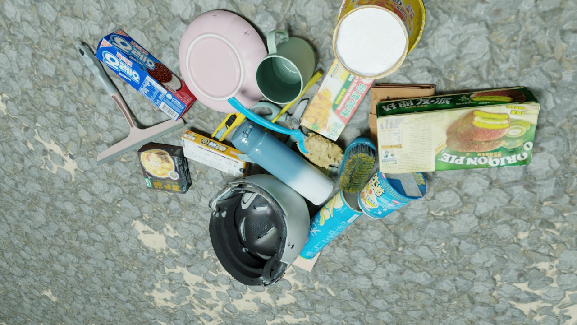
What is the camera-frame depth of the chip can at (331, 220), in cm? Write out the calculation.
Edges: (299, 255), (357, 202)
True span parallel to the image plane ≈ 17.2 cm
Span in pixels = √((357 - 299)² + (255 - 202)²) = 79 px
Focal length ≈ 410 px
Depth = focal length × true span / span in pixels = 410 × 17.2 / 79 = 89.3 cm
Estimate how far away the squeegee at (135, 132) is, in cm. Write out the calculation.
Edges: (80, 43), (103, 163)
True span parallel to the image plane ≈ 27.1 cm
Span in pixels = √((103 - 80)² + (163 - 43)²) = 122 px
Depth = focal length × true span / span in pixels = 410 × 27.1 / 122 = 91.1 cm
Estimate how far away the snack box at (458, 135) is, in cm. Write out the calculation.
Edges: (377, 137), (536, 125)
True span parallel to the image plane ≈ 26.4 cm
Span in pixels = √((536 - 377)² + (137 - 125)²) = 159 px
Depth = focal length × true span / span in pixels = 410 × 26.4 / 159 = 68.1 cm
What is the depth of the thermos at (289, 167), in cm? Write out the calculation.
Edges: (236, 128), (328, 197)
True span parallel to the image plane ≈ 22.6 cm
Span in pixels = √((328 - 236)² + (197 - 128)²) = 115 px
Depth = focal length × true span / span in pixels = 410 × 22.6 / 115 = 80.6 cm
